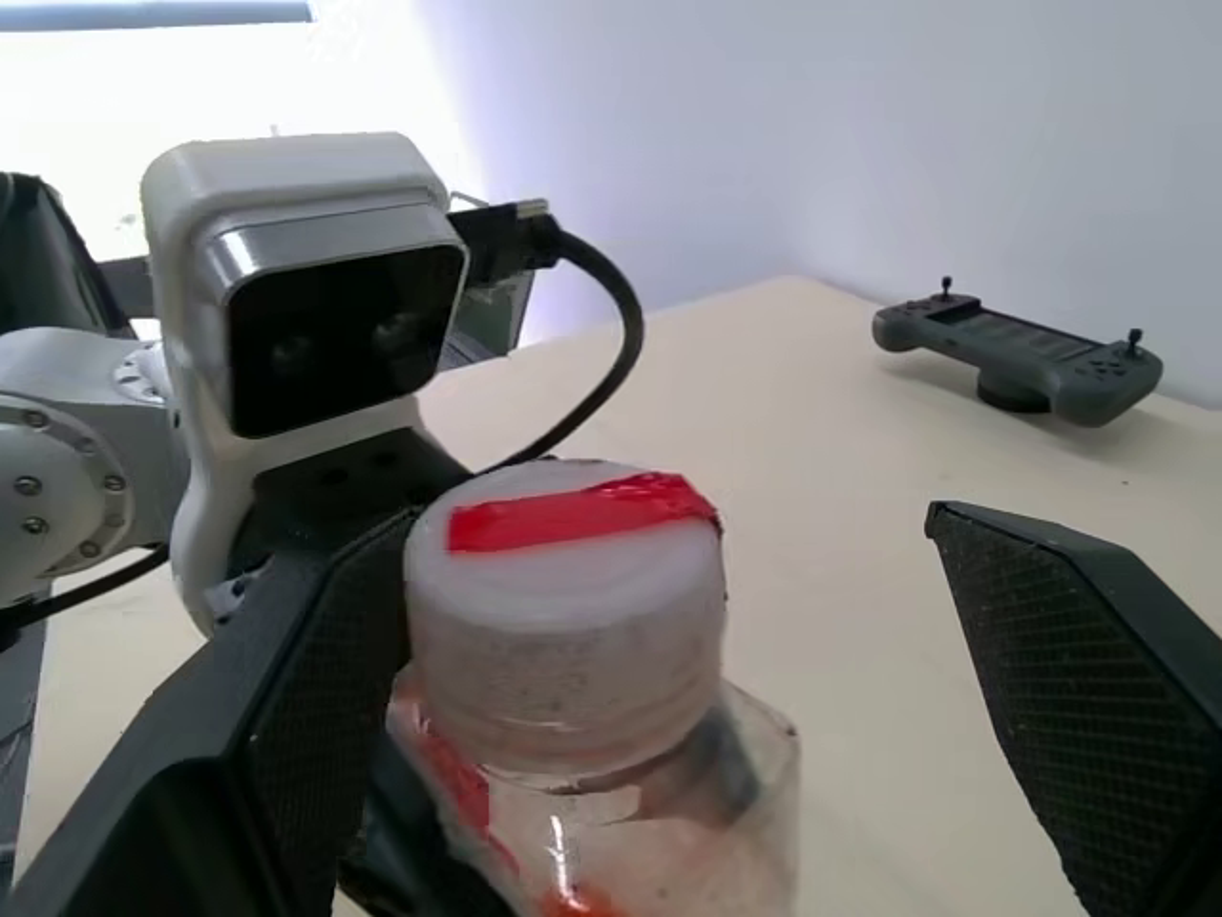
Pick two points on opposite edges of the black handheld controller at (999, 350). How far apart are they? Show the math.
Actual size ≈ 21.2 cm
Edges: (874, 316), (1150, 391)
Apparent size = √((1150 - 874)² + (391 - 316)²) = 286 px
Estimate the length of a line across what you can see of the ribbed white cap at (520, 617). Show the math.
Actual size ≈ 3.7 cm
Edges: (411, 617), (724, 617)
Apparent size = 724 - 411 = 313 px
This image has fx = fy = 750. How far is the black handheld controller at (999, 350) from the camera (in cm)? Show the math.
Depth = focal length × actual size / apparent size = 750 × 21.2 / 286 = 55.6 cm
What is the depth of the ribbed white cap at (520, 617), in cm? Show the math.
Depth = focal length × actual size / apparent size = 750 × 3.7 / 313 = 8.9 cm
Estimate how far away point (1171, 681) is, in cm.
6.1
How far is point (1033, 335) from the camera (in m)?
0.579
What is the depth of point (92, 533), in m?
0.212
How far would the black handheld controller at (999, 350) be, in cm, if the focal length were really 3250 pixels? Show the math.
Depth = focal length × actual size / apparent size = 3250 × 21.2 / 286 = 240.9 cm
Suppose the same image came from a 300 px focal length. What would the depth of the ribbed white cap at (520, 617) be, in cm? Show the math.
Depth = focal length × actual size / apparent size = 300 × 3.7 / 313 = 3.5 cm
